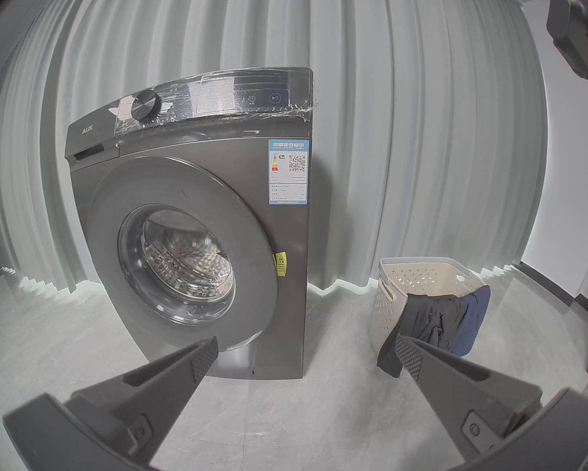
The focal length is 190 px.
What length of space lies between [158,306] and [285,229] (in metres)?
0.405

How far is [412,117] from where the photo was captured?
72.7 centimetres

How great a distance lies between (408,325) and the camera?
0.433 metres

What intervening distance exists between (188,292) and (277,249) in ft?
1.079

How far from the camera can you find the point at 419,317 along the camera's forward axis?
42.6 cm

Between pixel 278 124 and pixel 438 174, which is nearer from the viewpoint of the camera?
pixel 278 124

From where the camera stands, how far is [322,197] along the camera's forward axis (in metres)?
0.857

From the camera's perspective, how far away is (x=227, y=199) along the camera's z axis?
28.9 cm

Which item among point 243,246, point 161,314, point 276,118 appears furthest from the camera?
point 161,314

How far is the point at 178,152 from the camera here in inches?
11.45

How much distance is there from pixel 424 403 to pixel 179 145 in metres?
0.968

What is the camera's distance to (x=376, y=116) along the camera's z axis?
0.742 m

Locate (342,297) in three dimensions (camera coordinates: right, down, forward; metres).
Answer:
(0.263, 0.338, 0.983)

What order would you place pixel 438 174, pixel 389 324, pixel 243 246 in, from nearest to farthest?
1. pixel 243 246
2. pixel 389 324
3. pixel 438 174

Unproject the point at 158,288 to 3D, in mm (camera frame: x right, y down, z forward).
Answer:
(-381, 145, 458)

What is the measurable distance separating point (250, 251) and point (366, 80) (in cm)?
93.4

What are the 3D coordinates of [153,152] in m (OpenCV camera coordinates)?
(-0.257, -0.153, 0.288)

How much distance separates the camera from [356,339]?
71.6 cm

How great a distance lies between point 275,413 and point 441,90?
5.150 ft

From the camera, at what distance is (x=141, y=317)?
40.6 centimetres

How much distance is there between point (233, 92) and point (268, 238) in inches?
10.29

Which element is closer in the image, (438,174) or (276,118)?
(276,118)
